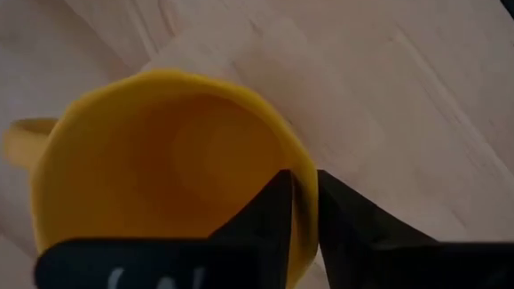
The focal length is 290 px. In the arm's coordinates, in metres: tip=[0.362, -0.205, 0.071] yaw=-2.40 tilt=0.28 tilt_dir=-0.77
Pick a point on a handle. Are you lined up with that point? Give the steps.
Handle: pixel (27, 133)
Going straight down, the gripper lands at: (299, 156)
Error right in the image ~ -0.104 m
Error up in the image ~ 0.020 m
Image right, in the arm's axes = (cos(yaw), sin(yaw)) = (cos(-2.40), sin(-2.40)) = (-0.737, -0.675)
Image up, in the arm's axes = (-sin(yaw), cos(yaw)) = (0.675, -0.737)
Move = error right * image right + error up * image up = -0.104 * (-0.737, -0.675) + 0.020 * (0.675, -0.737) = (0.090, 0.055) m
Target = tip + move = (0.362, -0.205) + (0.090, 0.055) = (0.452, -0.150) m
Distance to move = sqrt(0.090**2 + 0.055**2) = 0.105 m
Lined up (within 0.02 m)? 0.105 >= 0.02, so no
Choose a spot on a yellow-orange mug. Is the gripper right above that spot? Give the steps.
Yellow-orange mug: pixel (199, 159)
Going straight down, the gripper lands at: (299, 156)
Error right in the image ~ -0.055 m
Error up in the image ~ 0.003 m
Image right, in the arm's axes = (cos(yaw), sin(yaw)) = (cos(-2.40), sin(-2.40)) = (-0.737, -0.675)
Image up, in the arm's axes = (-sin(yaw), cos(yaw)) = (0.675, -0.737)
Move = error right * image right + error up * image up = -0.055 * (-0.737, -0.675) + 0.003 * (0.675, -0.737) = (0.043, 0.035) m
Target = tip + move = (0.362, -0.205) + (0.043, 0.035) = (0.405, -0.170) m
Distance to move = sqrt(0.043**2 + 0.035**2) = 0.055 m
Lined up (within 0.02 m)? 0.055 >= 0.02, so no
